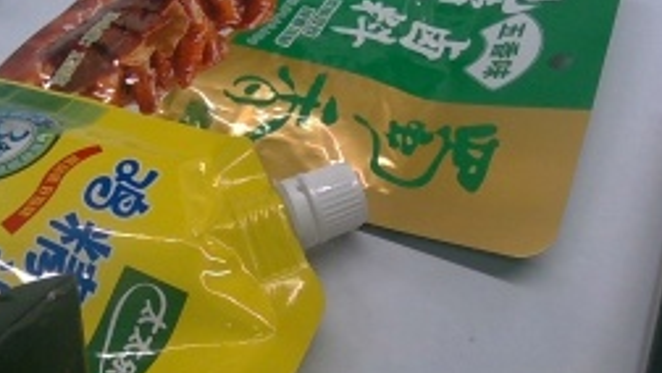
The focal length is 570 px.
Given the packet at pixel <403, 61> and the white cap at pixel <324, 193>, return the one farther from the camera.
packet
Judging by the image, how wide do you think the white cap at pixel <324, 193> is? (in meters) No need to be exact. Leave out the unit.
0.02
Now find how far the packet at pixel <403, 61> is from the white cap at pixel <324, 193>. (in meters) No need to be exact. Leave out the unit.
0.08
